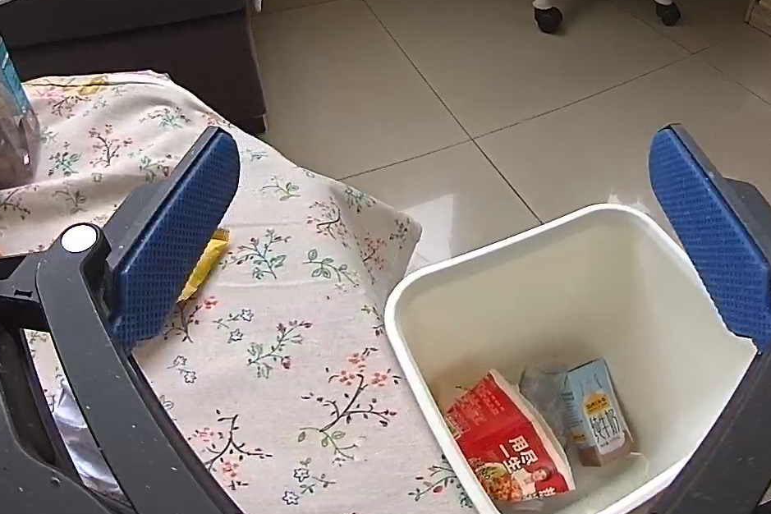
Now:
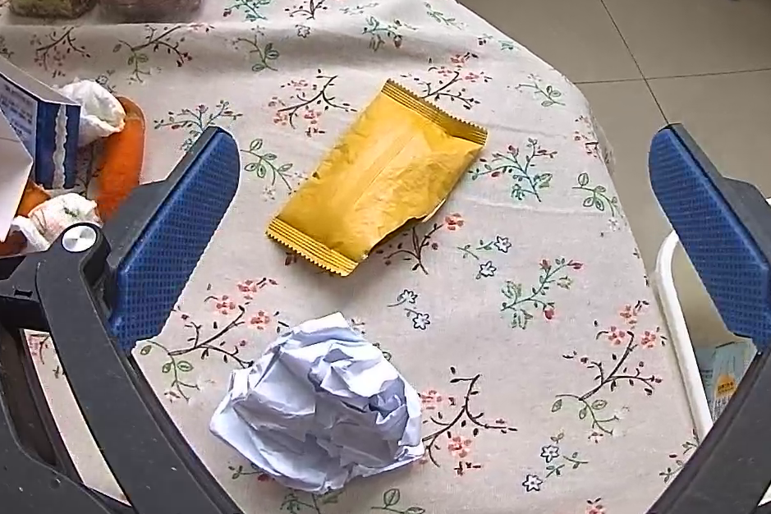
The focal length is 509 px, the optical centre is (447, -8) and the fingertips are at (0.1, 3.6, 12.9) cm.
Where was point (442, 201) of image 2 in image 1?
[200, 288]
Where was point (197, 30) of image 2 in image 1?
[28, 190]
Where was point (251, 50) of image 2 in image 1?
[66, 198]
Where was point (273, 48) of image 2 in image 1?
[81, 194]
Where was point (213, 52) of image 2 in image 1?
[42, 205]
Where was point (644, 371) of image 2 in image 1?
[377, 406]
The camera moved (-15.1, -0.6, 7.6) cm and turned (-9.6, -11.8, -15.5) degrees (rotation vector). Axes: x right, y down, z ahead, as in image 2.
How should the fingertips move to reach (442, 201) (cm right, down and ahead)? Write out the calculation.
Same point in image 1: (200, 288)
Lens distortion: too large to triangulate
Estimated depth ≈ 26.3 cm
Right of the camera ≈ -0.2 cm
Down from the camera ≈ 11.5 cm
From the fingertips = (right, down, depth) - fingertips = (-0.2, 11.5, 26.3) - (0.1, 3.6, 12.9) = (-0.3, 7.9, 13.4) cm
Between the fingers? no
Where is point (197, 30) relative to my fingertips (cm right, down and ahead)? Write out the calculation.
Same point in image 1: (28, 190)
Lens distortion: too large to triangulate
Estimated depth ≈ 32.2 cm
Right of the camera ≈ -17.3 cm
Down from the camera ≈ 2.7 cm
From the fingertips = (right, down, depth) - fingertips = (-17.3, 2.7, 32.2) - (0.1, 3.6, 12.9) = (-17.4, -0.9, 19.3) cm
Between the fingers? no
